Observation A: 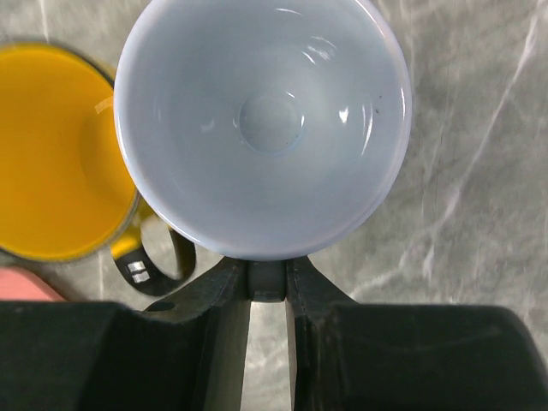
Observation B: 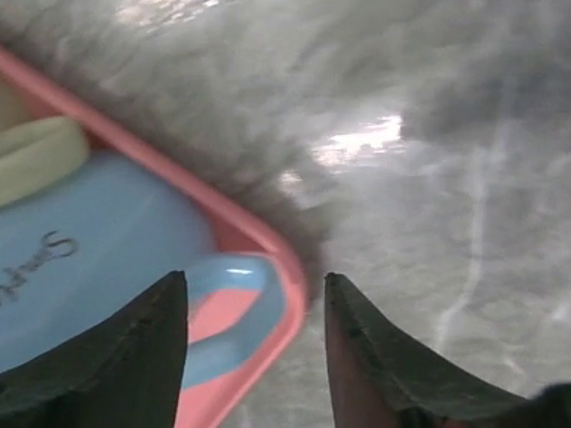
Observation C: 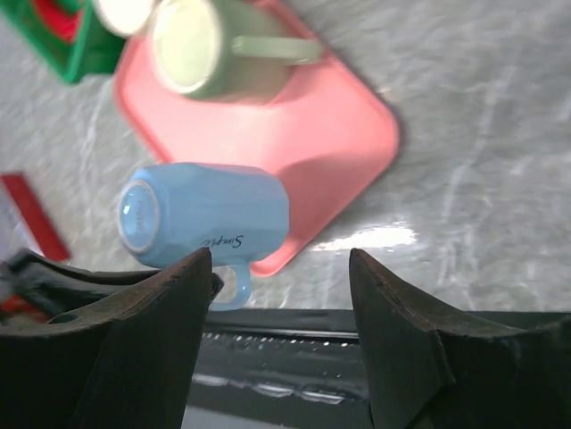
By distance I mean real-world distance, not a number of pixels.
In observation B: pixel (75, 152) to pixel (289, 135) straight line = 7.2 cm.
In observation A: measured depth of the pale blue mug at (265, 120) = 13.3 cm.
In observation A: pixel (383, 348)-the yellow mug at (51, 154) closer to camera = Pixel (383, 348).
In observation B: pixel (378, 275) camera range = 21.4 cm.
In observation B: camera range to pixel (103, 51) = 20.4 cm.
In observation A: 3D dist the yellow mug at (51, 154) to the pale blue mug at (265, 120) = 12.8 cm.
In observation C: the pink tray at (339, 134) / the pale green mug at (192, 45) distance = 13.7 cm.
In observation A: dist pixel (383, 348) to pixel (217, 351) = 4.5 cm.
